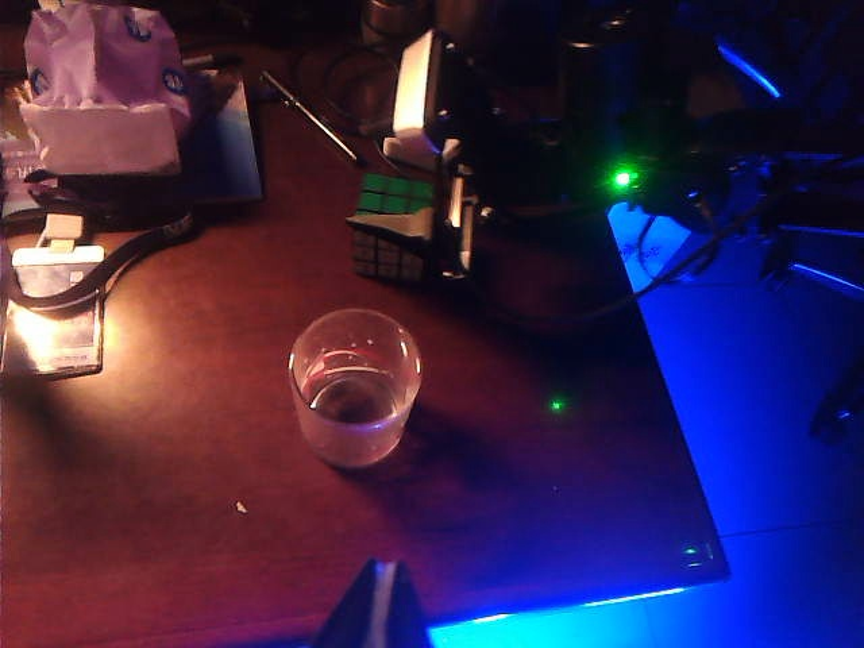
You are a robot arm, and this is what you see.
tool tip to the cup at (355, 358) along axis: 30.4 cm
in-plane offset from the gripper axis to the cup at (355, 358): left by 5.6 cm; down by 15.2 cm
